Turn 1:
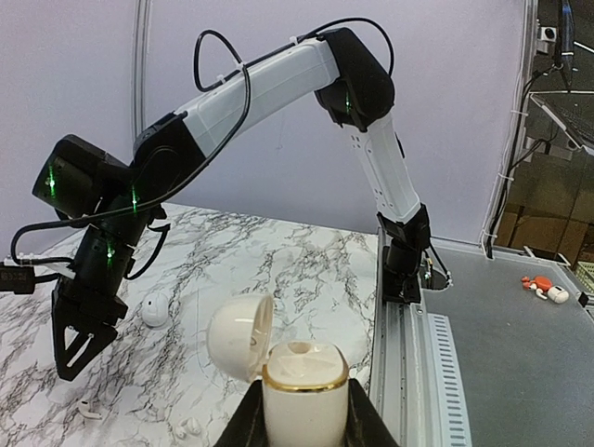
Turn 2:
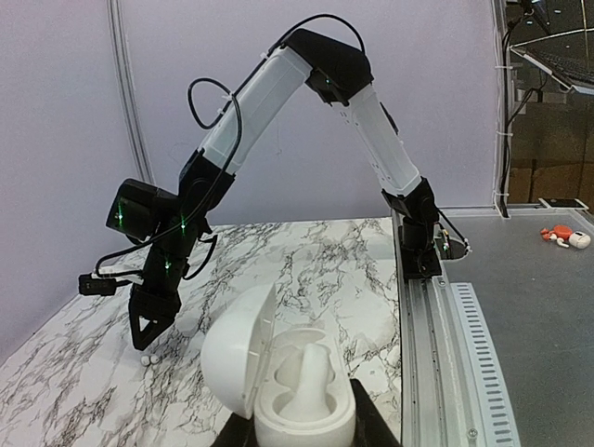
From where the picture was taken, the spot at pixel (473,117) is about 63.8 centimetres away.
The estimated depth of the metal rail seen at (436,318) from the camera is 41.5 centimetres.
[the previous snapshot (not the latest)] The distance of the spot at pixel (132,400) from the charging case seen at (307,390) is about 33.7 centimetres.
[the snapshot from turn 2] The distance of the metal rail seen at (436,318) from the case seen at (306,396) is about 41.0 centimetres.
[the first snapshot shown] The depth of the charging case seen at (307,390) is 6.4 centimetres.
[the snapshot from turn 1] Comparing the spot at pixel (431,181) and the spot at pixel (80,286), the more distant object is the spot at pixel (431,181).
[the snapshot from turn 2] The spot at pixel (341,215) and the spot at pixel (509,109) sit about 51.3 centimetres from each other.
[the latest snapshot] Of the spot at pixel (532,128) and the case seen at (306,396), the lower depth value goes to the case seen at (306,396).
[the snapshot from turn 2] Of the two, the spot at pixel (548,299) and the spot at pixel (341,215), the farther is the spot at pixel (341,215).
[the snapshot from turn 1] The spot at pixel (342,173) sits 75.9 centimetres from the camera.
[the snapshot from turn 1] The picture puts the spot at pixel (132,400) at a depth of 28.6 centimetres.
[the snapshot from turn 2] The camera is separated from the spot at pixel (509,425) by 23.7 centimetres.
